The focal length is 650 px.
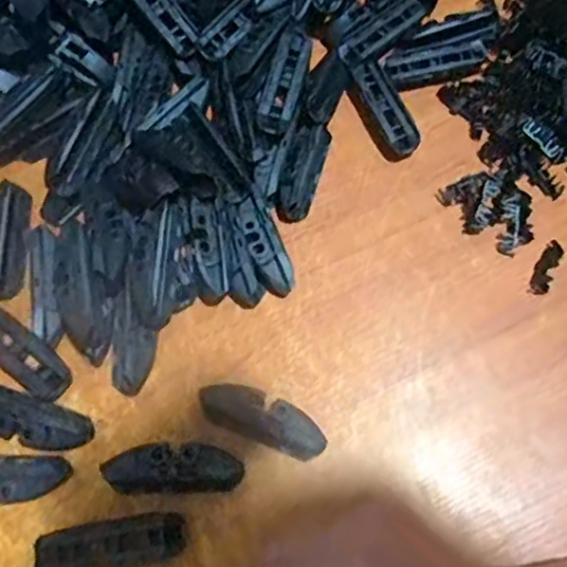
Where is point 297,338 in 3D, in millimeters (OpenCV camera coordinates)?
(9, 31, 388)

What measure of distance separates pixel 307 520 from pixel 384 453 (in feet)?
0.174

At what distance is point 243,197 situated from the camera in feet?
1.290

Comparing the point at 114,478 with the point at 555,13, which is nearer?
the point at 114,478

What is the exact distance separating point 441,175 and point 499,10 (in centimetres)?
13.7

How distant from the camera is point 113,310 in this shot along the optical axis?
371 mm

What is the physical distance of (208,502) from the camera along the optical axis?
1.188ft

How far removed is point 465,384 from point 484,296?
0.055 m

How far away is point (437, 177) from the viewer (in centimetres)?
41.1

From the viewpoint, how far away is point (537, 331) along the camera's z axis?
38.3cm

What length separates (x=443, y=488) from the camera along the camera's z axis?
35.9cm

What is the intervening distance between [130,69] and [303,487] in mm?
280

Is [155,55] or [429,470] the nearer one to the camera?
[429,470]

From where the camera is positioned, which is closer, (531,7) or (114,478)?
(114,478)

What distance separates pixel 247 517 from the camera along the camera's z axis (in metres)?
0.361

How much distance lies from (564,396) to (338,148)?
205 millimetres

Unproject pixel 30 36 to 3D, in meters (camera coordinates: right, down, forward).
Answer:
(-0.157, -0.155, 0.407)

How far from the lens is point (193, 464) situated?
35.0 cm

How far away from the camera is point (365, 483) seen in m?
0.361

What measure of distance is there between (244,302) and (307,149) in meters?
0.103

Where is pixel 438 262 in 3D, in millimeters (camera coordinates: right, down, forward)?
(96, -13, 396)
